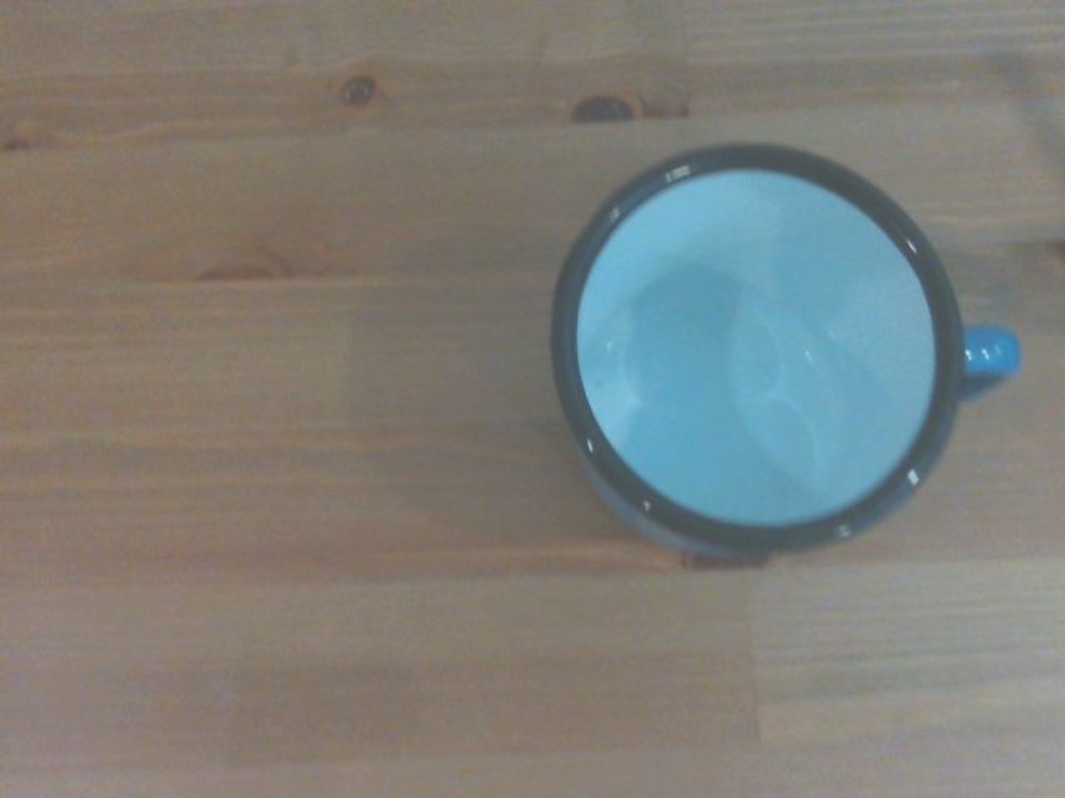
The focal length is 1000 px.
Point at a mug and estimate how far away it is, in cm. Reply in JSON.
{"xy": [767, 358], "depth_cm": 28.5}
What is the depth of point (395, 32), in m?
0.334
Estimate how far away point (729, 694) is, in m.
0.283
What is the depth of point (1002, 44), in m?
0.325
